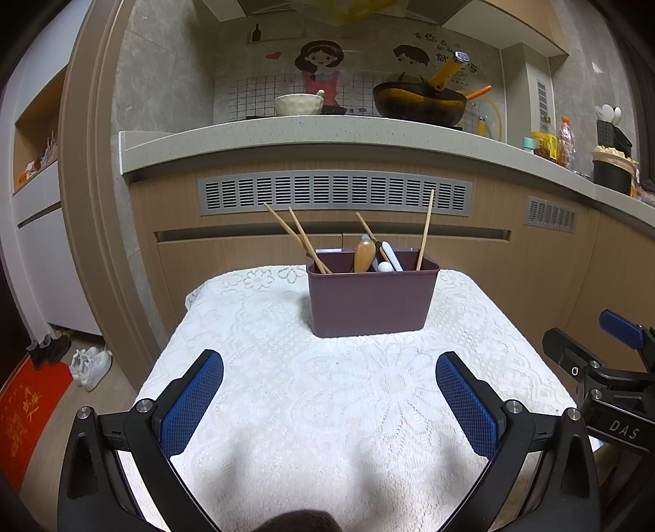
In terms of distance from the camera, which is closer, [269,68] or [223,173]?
[223,173]

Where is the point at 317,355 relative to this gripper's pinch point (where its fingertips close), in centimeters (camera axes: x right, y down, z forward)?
(-1.4, 7.1, 20.0)

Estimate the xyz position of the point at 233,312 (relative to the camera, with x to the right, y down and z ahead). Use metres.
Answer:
(-0.164, 0.062, 0.415)

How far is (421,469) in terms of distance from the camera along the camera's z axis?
0.581 ft

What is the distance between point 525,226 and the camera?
1.668 feet

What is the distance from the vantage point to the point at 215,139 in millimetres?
391

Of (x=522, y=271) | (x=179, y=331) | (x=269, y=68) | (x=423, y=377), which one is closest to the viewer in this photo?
(x=423, y=377)

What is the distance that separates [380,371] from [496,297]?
51.4 cm

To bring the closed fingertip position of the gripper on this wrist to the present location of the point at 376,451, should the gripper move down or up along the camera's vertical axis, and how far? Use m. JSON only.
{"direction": "down", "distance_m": 0.137}

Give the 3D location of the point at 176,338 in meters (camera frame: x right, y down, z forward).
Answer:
(-0.243, 0.099, 0.342)

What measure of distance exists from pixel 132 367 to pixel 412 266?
74.5 cm

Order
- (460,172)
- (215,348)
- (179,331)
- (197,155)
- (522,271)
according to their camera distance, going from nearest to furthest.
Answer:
(215,348) → (179,331) → (197,155) → (460,172) → (522,271)

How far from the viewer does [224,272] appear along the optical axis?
54.2cm

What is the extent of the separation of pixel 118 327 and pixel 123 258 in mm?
176

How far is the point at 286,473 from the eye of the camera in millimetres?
180

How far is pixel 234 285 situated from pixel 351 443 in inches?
15.17

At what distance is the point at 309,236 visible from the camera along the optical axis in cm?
51.7

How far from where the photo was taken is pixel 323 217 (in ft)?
1.631

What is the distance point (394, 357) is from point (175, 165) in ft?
1.819

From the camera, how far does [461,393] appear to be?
0.263 feet

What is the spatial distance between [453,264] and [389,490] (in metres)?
0.511

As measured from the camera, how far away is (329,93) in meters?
0.825

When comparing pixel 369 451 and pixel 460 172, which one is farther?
pixel 460 172

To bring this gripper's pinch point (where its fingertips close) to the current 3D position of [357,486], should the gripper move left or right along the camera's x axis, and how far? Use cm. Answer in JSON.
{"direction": "right", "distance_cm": 2.6}

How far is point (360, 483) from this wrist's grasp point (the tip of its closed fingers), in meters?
0.160

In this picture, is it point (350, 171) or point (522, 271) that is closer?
point (350, 171)

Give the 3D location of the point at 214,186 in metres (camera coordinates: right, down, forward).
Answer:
(-0.233, -0.186, 0.456)
